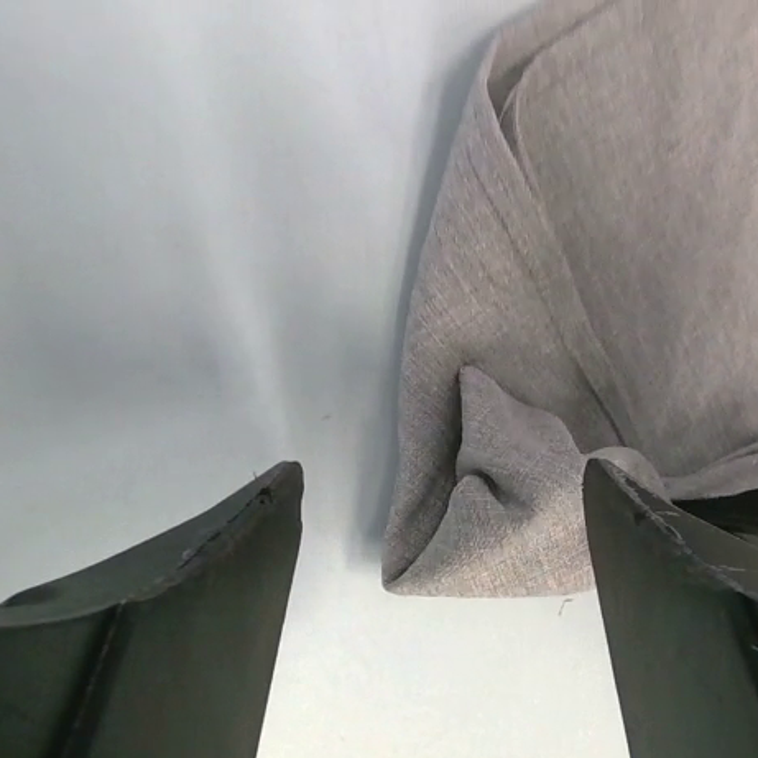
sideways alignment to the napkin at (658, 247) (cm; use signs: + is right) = 7.6
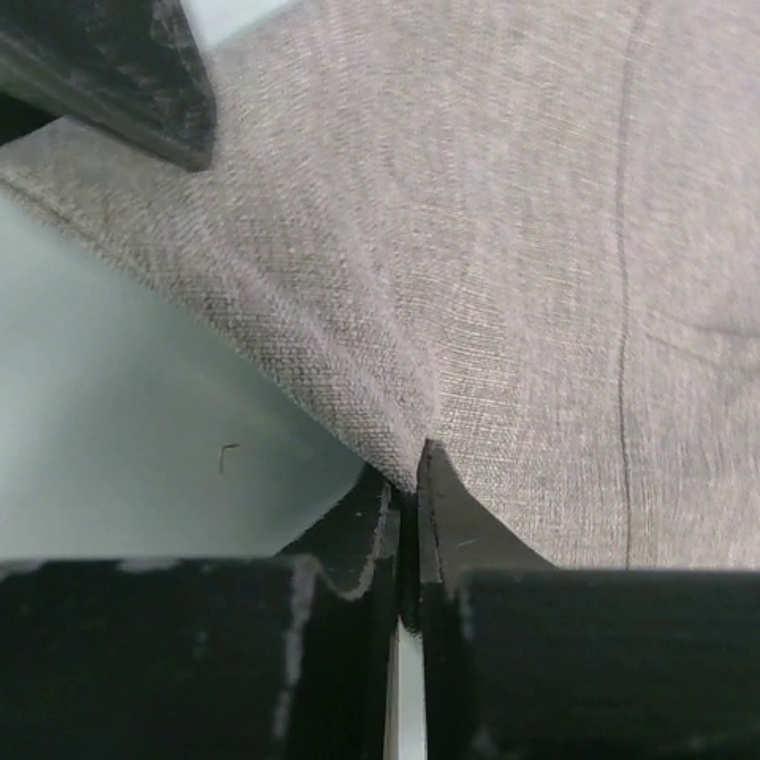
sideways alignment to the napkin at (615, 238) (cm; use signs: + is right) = 7.0
